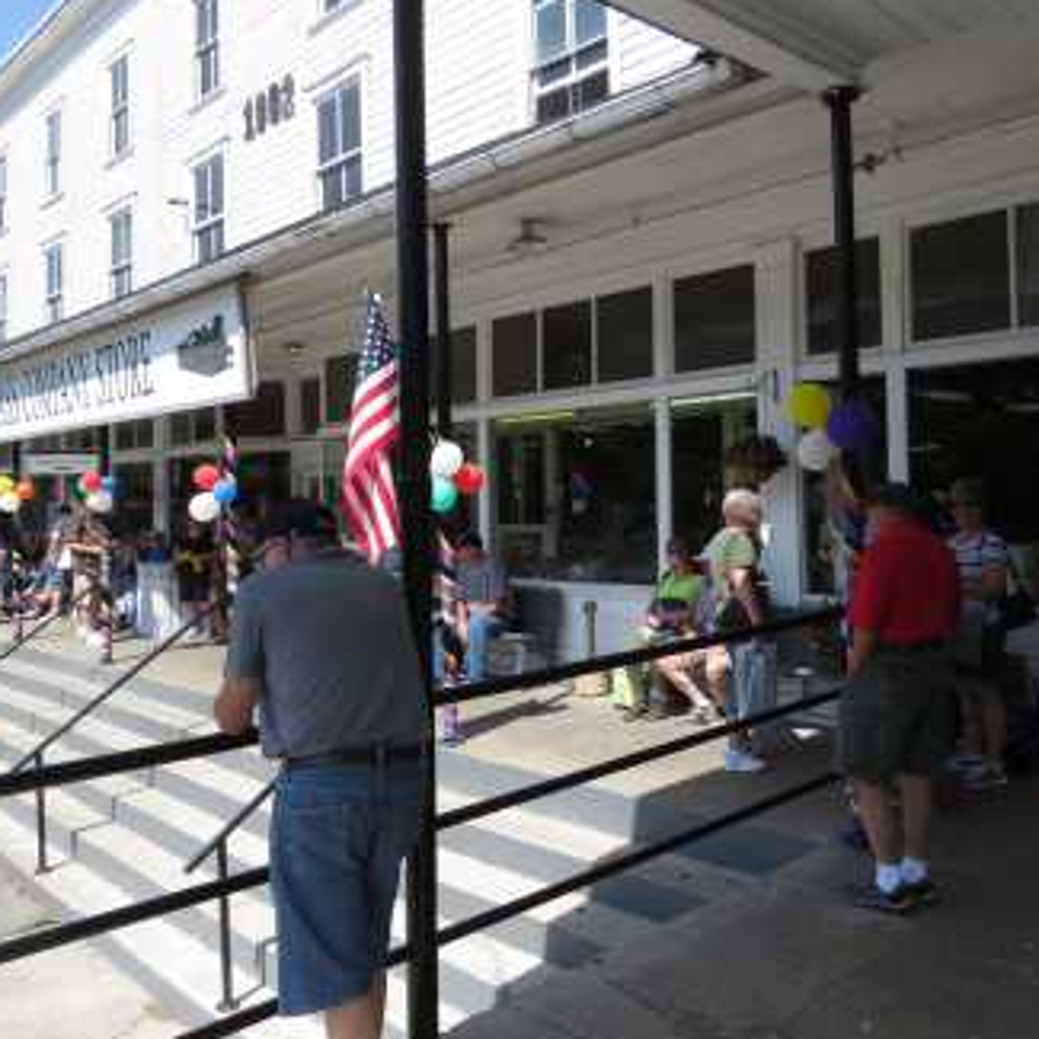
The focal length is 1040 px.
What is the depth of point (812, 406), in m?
5.34
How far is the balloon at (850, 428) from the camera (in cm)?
445.7
